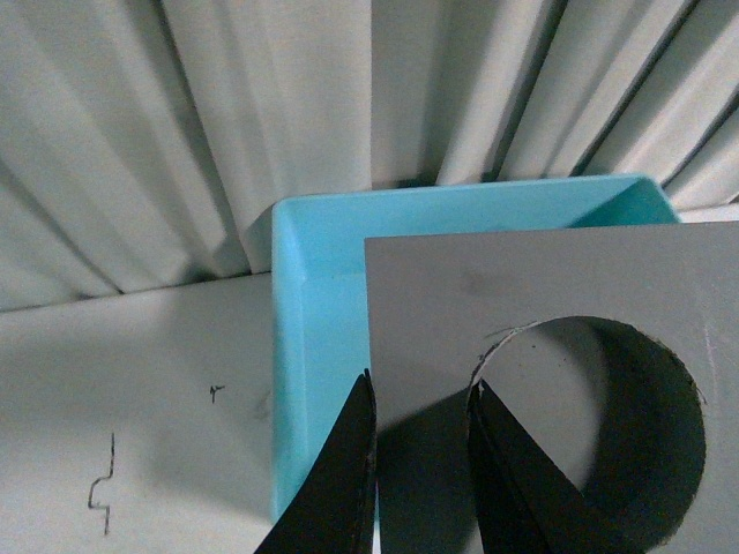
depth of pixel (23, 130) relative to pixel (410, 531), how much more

15.9 centimeters

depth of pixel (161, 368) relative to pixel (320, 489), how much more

32.2 centimeters

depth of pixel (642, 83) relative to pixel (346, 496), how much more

27.9 centimeters

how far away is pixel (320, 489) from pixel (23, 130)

28.2 centimeters

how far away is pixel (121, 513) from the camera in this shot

32.7 centimeters

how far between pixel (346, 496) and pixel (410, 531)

3.3 centimeters

